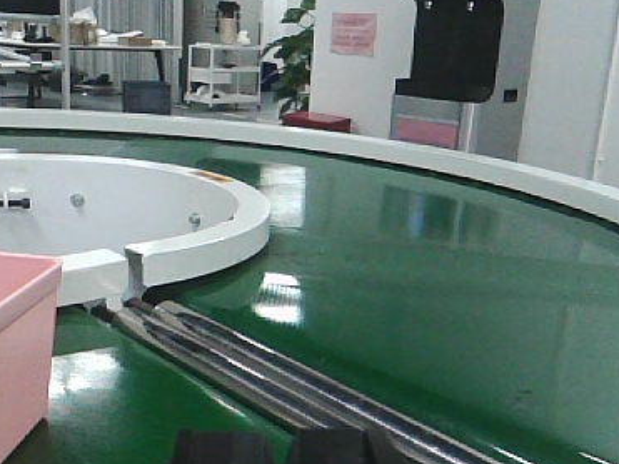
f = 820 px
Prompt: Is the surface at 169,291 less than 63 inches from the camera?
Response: Yes.

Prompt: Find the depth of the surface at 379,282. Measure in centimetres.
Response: 82.1 centimetres.

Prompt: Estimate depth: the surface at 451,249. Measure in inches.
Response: 37.5 inches.

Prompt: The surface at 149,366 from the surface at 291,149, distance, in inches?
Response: 40.0 inches.

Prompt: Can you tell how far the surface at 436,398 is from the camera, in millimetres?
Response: 580 millimetres.

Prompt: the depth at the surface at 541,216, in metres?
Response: 1.149 metres.

